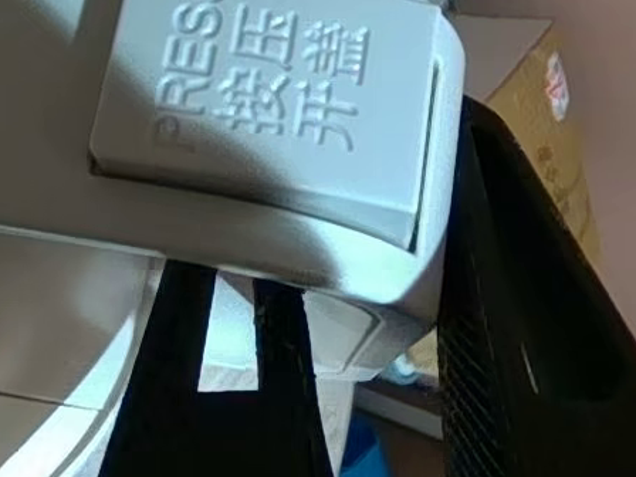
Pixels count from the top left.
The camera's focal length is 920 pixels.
Input: Depth reading at the spot at x=330, y=200? Report lengths in mm.
Output: 85
Input: Camera distance of the spot at x=330, y=257? Report lengths in mm.
Output: 87
Input: What's the distance to the spot at x=618, y=198 from the camera position? Report lengths in mm.
Output: 476
Input: Please tell me the depth of the spot at x=322, y=181 as seen from the camera. Report lengths in mm.
Output: 85
Input: the camera and the spot at x=516, y=410 more than 100 mm apart? (Y/N)
Output: N
